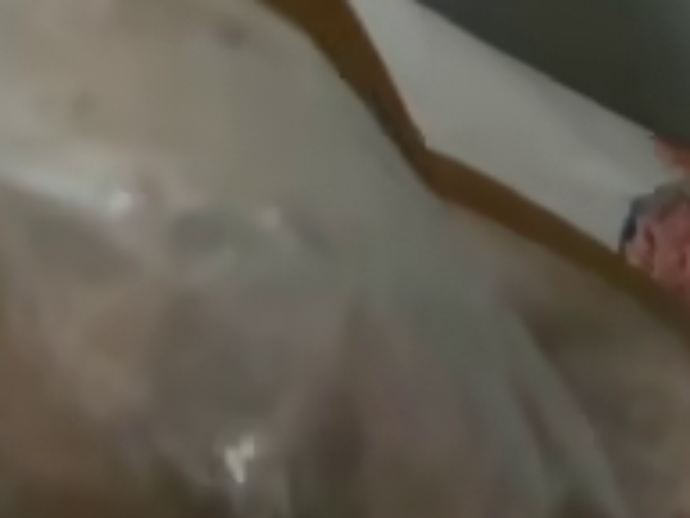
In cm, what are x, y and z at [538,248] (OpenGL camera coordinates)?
(1.3, 0.1, -7.7)

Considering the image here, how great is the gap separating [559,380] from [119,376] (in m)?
0.027

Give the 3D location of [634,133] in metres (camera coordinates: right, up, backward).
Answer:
(0.020, 0.009, -0.080)

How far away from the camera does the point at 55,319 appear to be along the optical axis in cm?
7.0

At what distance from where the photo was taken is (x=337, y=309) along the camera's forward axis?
7.0 centimetres

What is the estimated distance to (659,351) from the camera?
7.6 centimetres

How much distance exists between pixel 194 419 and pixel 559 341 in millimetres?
24

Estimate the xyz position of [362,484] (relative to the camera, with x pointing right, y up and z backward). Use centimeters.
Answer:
(0.1, -1.3, -7.0)

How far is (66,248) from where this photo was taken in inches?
2.77

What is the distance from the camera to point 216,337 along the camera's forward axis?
0.229 ft

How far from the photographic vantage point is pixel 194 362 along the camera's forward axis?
70mm

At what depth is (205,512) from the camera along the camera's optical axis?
0.069m

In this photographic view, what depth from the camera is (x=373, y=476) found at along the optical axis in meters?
0.070

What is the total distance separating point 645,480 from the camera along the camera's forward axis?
0.074m
